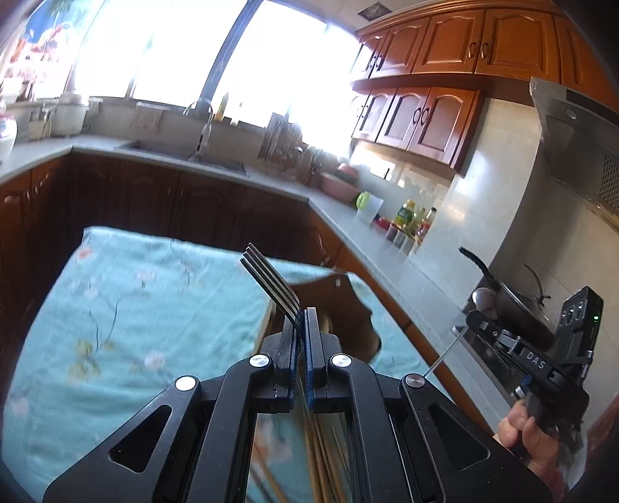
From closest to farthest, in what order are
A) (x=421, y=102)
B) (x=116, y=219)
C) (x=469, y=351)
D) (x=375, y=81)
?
(x=469, y=351) < (x=421, y=102) < (x=116, y=219) < (x=375, y=81)

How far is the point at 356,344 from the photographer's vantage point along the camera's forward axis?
0.958 feet

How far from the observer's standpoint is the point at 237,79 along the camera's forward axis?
1.425 m

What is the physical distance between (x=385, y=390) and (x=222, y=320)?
0.366m

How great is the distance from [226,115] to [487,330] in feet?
5.908

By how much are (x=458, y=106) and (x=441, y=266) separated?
737 millimetres

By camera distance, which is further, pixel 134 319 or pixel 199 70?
pixel 199 70

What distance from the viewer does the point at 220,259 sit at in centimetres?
54.5

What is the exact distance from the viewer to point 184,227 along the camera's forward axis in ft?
3.907

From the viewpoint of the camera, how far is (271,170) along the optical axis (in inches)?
61.36

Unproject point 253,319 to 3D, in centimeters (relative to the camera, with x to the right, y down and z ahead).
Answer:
(-8.2, 12.0, 42.3)

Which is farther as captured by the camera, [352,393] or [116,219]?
[116,219]

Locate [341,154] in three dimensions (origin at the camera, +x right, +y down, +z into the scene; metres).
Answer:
(0.372, -0.855, 1.901)

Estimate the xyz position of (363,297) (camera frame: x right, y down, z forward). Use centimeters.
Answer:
(18.3, 12.3, 64.9)

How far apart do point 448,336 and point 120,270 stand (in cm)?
77.9

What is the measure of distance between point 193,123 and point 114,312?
1.509 meters

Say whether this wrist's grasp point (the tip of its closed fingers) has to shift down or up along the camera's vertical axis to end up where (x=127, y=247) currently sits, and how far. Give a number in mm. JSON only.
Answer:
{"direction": "up", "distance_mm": 49}

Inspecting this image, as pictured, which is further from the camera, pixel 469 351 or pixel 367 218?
pixel 367 218

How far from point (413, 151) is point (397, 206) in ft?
1.546

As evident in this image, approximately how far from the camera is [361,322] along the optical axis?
31.7 cm

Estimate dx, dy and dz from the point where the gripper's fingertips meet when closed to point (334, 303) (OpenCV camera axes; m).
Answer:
(0.049, 0.031, 0.177)

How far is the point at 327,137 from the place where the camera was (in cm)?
186.6

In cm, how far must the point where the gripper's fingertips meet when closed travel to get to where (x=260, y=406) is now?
6.6

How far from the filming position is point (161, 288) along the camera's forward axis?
1.262ft

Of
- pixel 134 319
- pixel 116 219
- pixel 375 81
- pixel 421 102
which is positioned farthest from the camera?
pixel 375 81

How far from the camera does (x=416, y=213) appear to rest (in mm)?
1242

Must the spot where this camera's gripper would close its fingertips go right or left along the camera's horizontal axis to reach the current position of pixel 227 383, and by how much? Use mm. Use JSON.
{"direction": "left", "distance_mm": 23}
